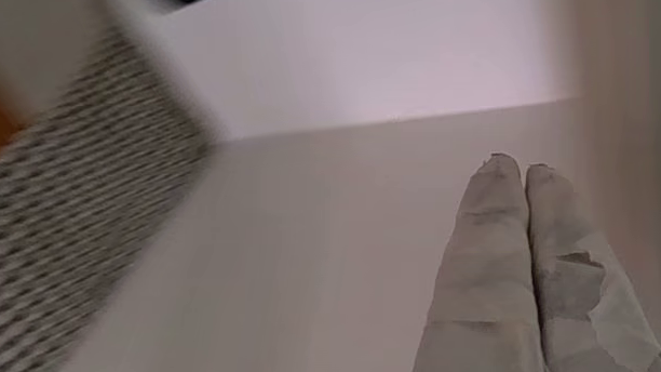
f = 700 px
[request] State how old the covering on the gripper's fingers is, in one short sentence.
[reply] The photo doesn't show how old the covering is, so I can't tell.
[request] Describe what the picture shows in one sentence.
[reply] Two worn, pale gripper fingers with creased coverings point toward smooth, whitish surfaces, with a blurry grey textured surface on the left.
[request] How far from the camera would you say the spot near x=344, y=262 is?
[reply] 763 mm
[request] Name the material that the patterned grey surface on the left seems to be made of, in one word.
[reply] Fabric
